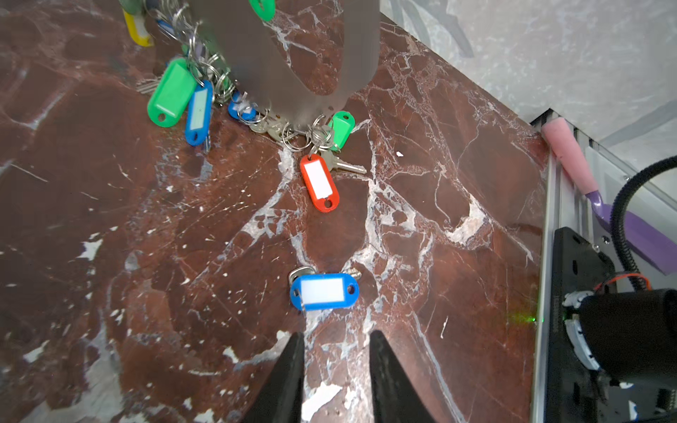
### Would panning the wrist camera slightly left bring the green key at (170, 99) nearer the image centre?
Yes.

### If the green key at (170, 99) had been mistakenly moved to exactly where the red tag at (318, 179) is, which way would it need to go back in the image, left or right?
Left.

